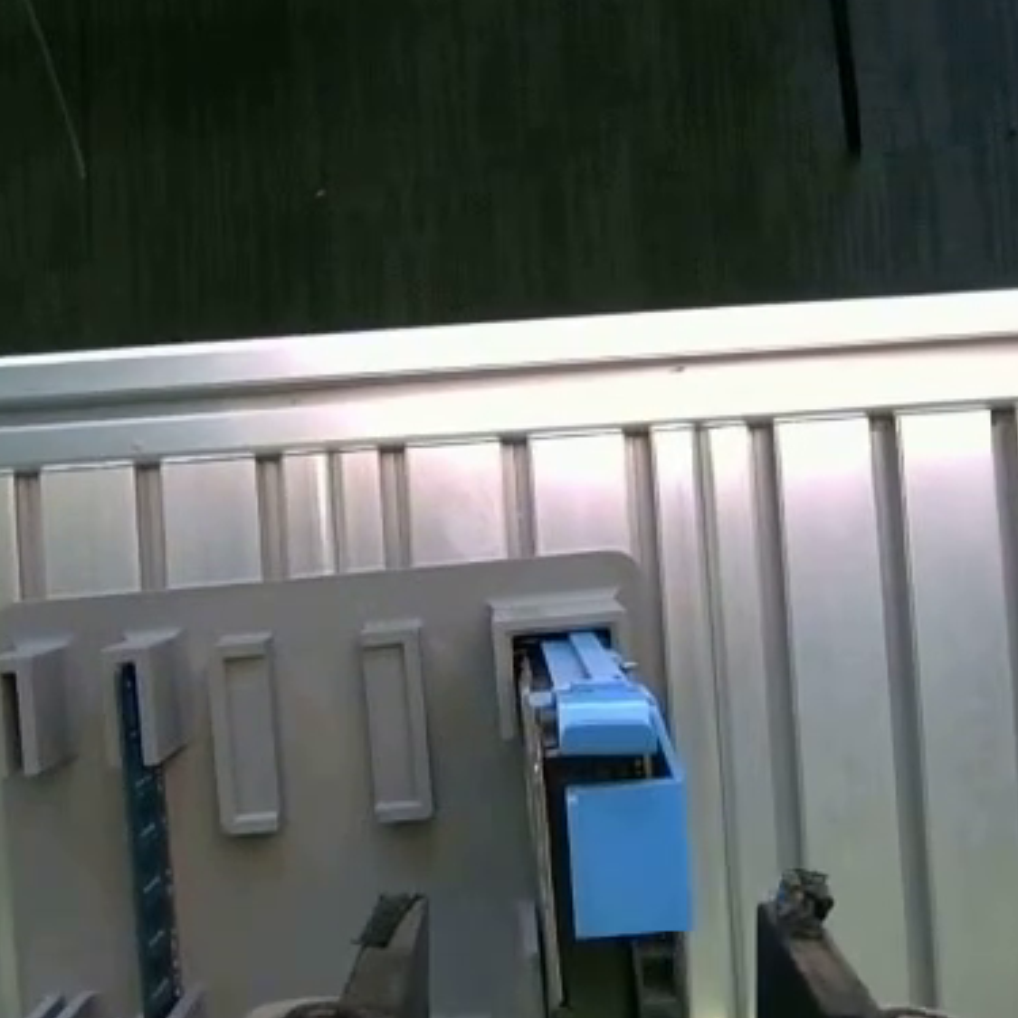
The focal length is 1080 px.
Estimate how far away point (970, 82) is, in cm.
114.3
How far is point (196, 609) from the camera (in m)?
0.33
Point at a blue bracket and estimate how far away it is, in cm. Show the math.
Location: (625, 821)
Edges: (565, 790), (683, 776)
Apparent span = sqrt((683 - 565)^2 + (790 - 776)^2) = 119 px
Actual span: about 2.1 cm
Depth = focal length * actual span / apparent span = 1080 * 2.1 / 119 = 19.1 cm
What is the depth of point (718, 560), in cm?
34.3
